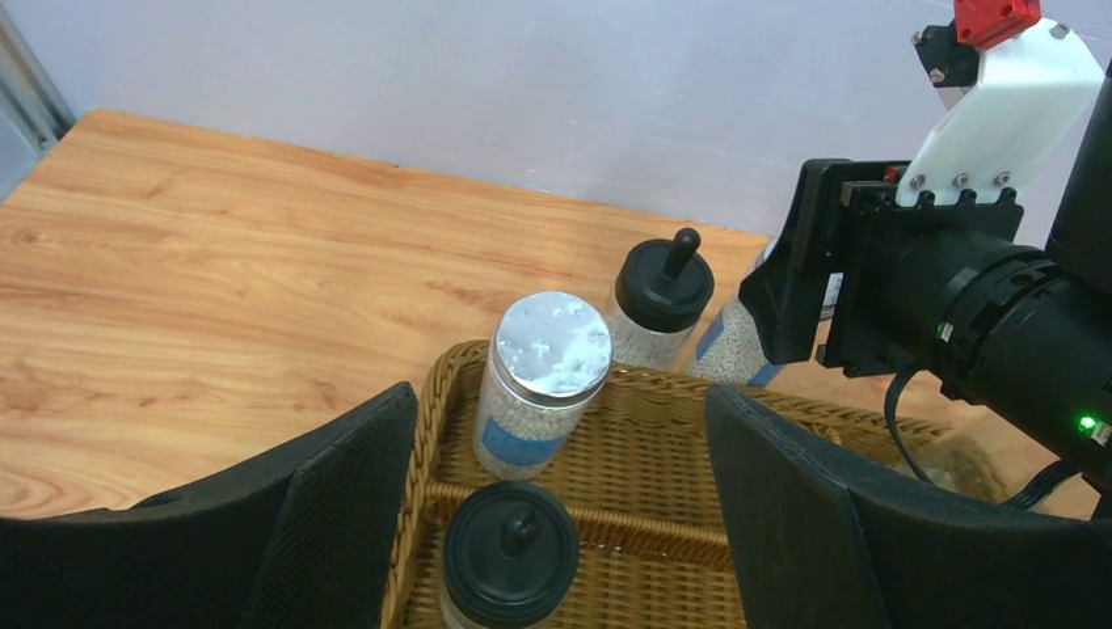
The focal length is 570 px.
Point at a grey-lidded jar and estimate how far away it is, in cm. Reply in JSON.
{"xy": [550, 357], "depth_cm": 26.2}
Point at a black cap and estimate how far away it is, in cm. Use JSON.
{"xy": [512, 543], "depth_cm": 24.4}
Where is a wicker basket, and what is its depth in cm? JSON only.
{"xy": [655, 579], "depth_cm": 36.2}
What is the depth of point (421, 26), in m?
0.425
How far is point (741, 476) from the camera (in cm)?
12.0
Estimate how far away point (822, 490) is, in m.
0.084
